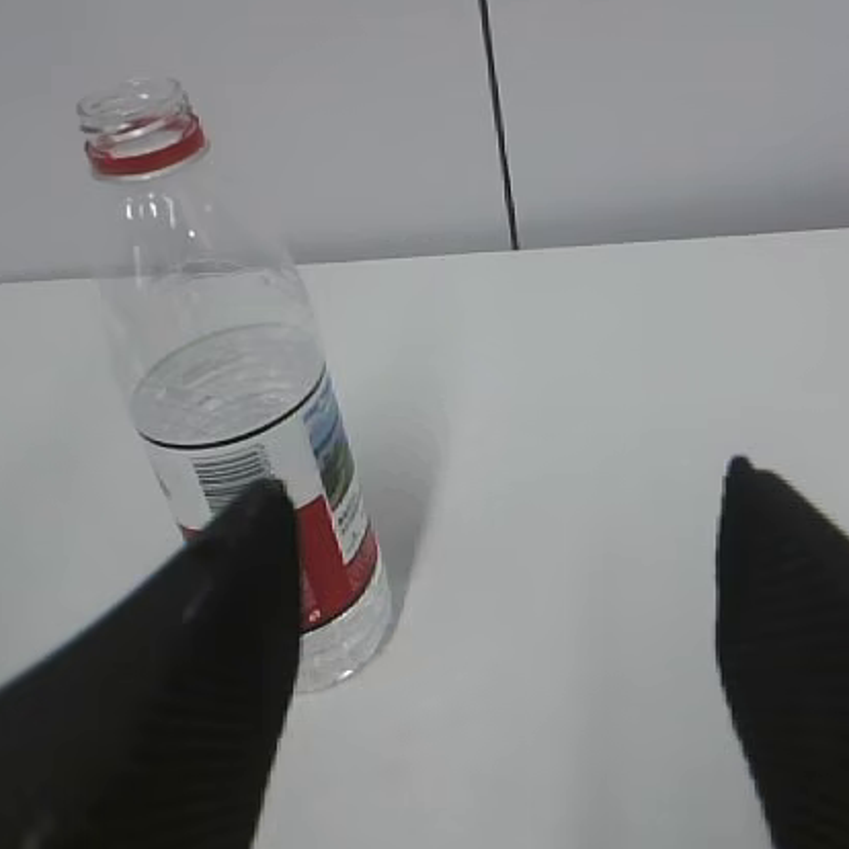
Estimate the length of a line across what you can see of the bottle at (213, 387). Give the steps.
Real span ≈ 6.2 cm
Opposite edges: (131, 410), (324, 357)
Span in the image = √((324 - 131)² + (410 - 357)²) = 200 px
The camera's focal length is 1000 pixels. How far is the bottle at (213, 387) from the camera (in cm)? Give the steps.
Depth = focal length · real span / span in the image = 1000 · 6.2 / 200 = 31.0 cm
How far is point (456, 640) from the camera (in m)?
0.386
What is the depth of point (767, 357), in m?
0.502
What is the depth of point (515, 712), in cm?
35.7
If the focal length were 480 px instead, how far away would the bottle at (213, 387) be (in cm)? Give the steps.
Depth = focal length · real span / span in the image = 480 · 6.2 / 200 = 14.9 cm
